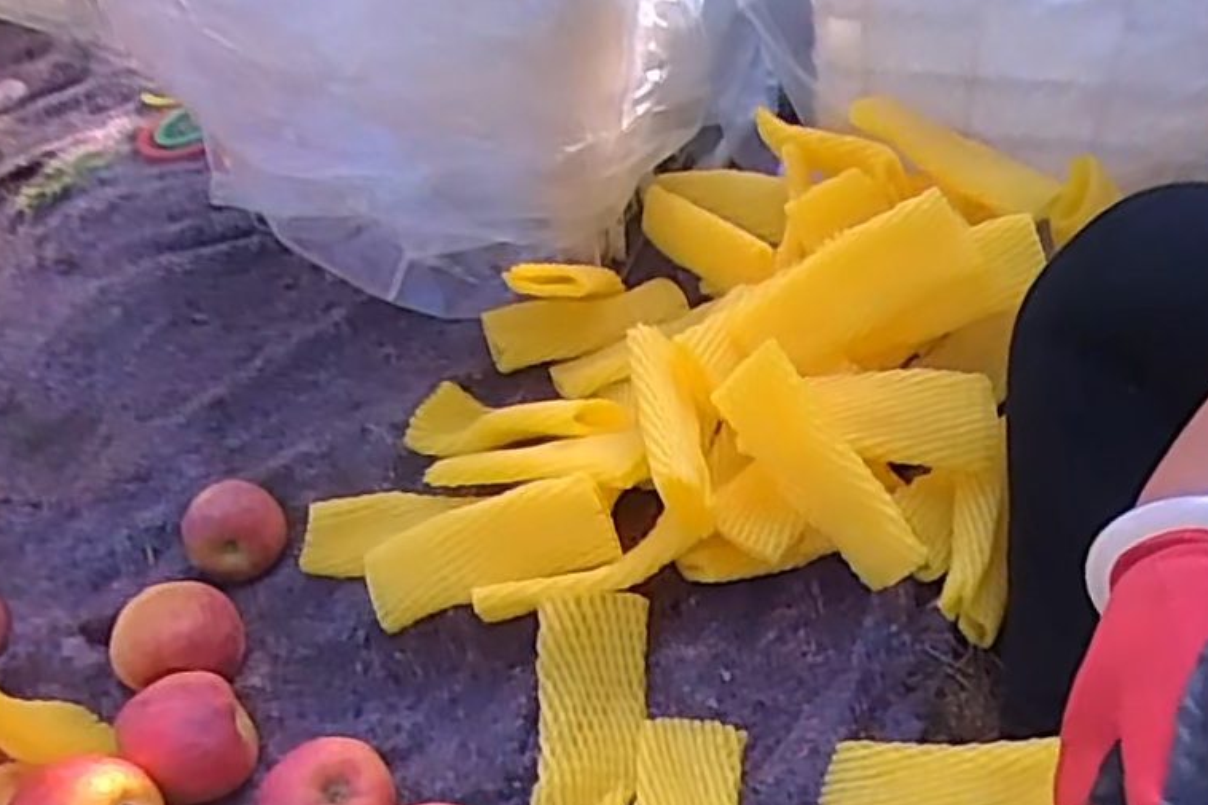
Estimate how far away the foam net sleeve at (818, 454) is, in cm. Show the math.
Opposite edges: (738, 367), (901, 581)
Physical size ≈ 15.5 cm
Size in pixels = √((901 - 738)² + (581 - 367)²) = 269 px
Focal length ≈ 1050 px
Distance = focal length × physical size / size in pixels = 1050 × 15.5 / 269 = 60.5 cm
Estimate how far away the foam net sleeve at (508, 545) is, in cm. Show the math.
Opposite edges: (368, 589), (611, 509)
Physical size ≈ 15.2 cm
Size in pixels = √((611 - 368)² + (589 - 509)²) = 256 px
Distance = focal length × physical size / size in pixels = 1050 × 15.2 / 256 = 62.3 cm
